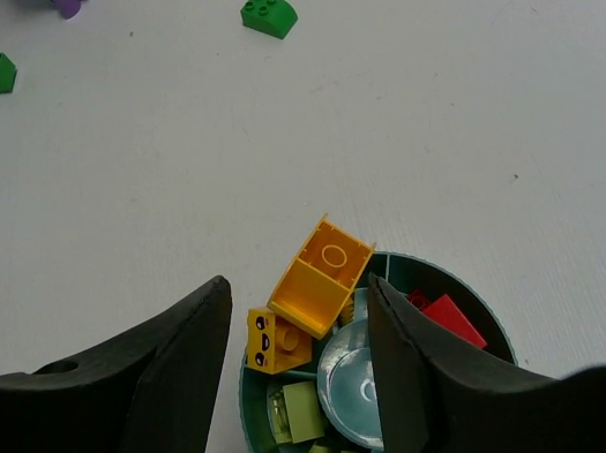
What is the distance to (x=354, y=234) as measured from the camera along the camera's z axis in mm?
368

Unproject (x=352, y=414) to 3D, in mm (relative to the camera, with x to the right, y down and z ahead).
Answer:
(25, 93, 220)

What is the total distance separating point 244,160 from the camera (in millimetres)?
407

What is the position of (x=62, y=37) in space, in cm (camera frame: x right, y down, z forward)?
(-25.6, -20.2, 49.1)

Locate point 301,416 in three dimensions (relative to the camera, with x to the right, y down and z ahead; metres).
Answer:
(-0.001, 0.106, 0.248)

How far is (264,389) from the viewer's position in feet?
0.839

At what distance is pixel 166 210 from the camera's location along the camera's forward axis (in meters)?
0.395

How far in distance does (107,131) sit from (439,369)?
1.413 feet

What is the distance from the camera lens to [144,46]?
47.4 cm

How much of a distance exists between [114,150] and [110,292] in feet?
0.450

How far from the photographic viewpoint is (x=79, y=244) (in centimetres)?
39.0

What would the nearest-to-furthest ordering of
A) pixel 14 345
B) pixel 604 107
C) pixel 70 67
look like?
1. pixel 14 345
2. pixel 604 107
3. pixel 70 67

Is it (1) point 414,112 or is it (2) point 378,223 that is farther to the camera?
(1) point 414,112

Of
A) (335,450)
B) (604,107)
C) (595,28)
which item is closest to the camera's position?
(335,450)

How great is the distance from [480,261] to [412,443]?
29.6 cm

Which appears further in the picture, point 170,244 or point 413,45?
point 413,45

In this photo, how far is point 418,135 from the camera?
0.400m

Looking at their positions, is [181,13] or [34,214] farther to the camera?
[181,13]

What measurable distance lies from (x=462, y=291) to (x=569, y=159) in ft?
0.677

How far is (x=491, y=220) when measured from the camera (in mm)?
361

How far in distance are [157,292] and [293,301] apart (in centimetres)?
18.9

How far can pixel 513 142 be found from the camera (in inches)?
15.25

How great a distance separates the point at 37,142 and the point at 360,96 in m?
0.310
